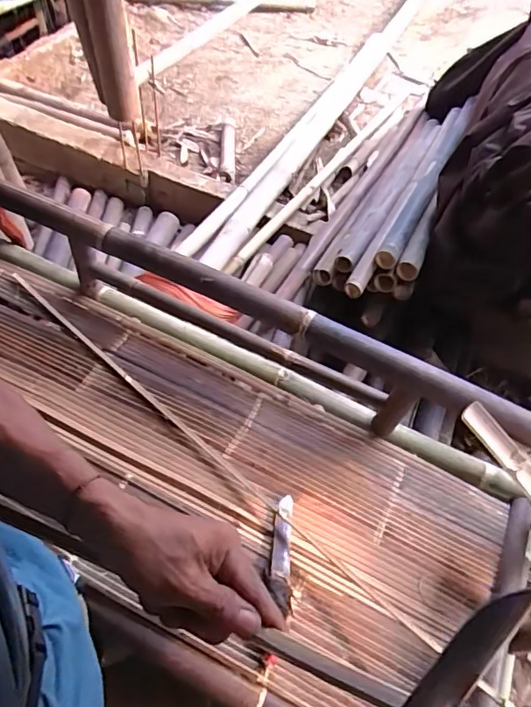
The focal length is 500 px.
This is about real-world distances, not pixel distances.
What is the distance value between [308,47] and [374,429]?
2.062 meters

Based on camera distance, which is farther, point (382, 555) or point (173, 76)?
point (173, 76)

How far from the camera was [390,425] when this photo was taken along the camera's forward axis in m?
1.153

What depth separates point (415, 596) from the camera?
1.007 meters

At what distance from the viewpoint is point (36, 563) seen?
1.639 feet

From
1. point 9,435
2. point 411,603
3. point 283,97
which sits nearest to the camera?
point 9,435

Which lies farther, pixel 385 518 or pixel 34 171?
pixel 34 171

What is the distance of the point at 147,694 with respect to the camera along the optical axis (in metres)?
1.149

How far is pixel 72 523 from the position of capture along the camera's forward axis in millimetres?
358

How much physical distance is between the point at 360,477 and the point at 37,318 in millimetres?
896

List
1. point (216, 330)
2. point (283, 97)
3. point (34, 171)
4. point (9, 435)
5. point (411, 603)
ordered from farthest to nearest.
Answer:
point (283, 97), point (34, 171), point (216, 330), point (411, 603), point (9, 435)

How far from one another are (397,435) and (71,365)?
2.664 feet

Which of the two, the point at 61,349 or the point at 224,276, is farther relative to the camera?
the point at 61,349

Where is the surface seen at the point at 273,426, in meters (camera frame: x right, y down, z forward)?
(0.019, 0.171, 1.170)

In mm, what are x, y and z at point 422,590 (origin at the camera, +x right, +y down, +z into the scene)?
(318, 479, 1014)

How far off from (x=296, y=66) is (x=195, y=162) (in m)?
0.926

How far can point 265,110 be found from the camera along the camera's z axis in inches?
84.79

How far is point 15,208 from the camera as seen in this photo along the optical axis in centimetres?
115.8

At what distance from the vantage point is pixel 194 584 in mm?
318

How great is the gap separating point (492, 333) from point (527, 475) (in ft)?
2.475

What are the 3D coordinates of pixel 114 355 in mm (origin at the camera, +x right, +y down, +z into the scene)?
(-374, 5, 1231)

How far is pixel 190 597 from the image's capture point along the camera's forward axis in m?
0.316

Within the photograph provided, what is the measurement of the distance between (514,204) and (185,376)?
0.885 meters
